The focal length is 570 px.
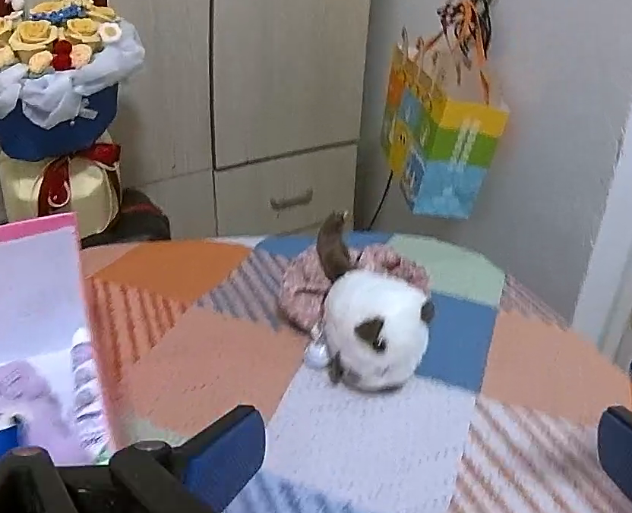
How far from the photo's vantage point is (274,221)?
1.26 m

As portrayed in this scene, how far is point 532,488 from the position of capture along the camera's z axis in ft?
1.02

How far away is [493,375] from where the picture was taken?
15.89 inches

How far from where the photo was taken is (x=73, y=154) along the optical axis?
29.98 inches

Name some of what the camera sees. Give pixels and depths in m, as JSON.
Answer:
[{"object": "colourful paper bag", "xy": [438, 146], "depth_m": 0.821}, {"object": "white plush toy", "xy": [373, 339], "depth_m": 0.347}]

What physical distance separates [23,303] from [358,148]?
1.03 meters

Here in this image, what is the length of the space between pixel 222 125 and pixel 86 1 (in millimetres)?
441

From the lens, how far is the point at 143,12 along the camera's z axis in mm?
901

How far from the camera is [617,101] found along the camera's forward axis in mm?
646

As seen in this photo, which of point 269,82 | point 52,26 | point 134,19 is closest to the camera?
point 52,26

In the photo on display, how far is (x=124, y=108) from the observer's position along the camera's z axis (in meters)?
0.97

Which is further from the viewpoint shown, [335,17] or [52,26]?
[335,17]

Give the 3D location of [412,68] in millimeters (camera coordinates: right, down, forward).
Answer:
(151, -313, 896)

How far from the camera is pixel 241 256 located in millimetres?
557

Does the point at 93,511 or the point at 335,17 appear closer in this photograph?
the point at 93,511

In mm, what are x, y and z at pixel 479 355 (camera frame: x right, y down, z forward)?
(126, 77, 423)

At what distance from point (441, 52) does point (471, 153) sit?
0.632ft

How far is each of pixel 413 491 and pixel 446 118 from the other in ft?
1.97
